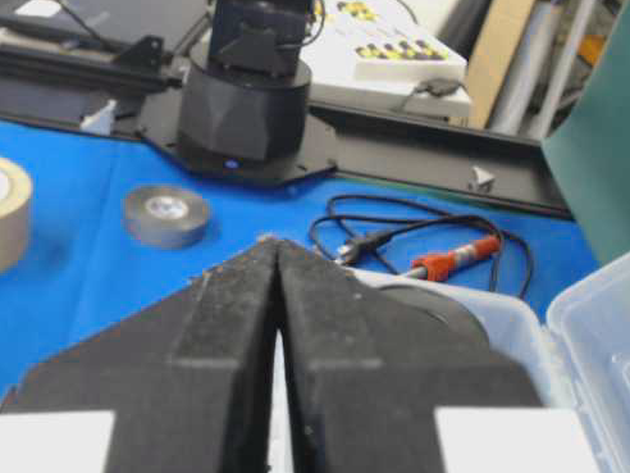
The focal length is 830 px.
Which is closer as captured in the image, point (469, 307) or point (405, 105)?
point (469, 307)

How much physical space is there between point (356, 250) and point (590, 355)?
0.707 ft

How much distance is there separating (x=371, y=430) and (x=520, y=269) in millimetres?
634

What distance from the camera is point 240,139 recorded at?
2.468ft

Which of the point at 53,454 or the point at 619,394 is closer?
the point at 53,454

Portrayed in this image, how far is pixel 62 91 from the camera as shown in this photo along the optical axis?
2.842 ft

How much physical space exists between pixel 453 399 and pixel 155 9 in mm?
1162

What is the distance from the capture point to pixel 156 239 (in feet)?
2.097

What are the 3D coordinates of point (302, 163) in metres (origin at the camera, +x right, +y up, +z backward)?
(-0.011, 0.068, -0.776)

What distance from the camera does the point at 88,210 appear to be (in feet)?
2.201

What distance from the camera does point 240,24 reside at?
0.714 m

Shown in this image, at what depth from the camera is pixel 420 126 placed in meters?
0.898

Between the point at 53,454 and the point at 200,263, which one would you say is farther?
the point at 200,263

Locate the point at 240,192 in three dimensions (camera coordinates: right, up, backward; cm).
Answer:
(-6.6, 3.8, -73.0)

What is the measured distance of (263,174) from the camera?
2.442ft

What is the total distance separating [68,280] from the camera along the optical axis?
59.1 cm

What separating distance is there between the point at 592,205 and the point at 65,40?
26.04 inches

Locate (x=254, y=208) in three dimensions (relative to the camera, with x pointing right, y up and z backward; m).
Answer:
(-0.052, 0.024, -0.712)

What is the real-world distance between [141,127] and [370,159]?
23.0 centimetres

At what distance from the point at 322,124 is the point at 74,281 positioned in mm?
346

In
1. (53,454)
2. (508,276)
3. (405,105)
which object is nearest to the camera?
(53,454)

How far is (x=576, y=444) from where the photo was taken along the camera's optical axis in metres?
0.082

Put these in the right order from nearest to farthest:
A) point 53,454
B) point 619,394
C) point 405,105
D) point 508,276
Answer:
point 53,454
point 619,394
point 508,276
point 405,105
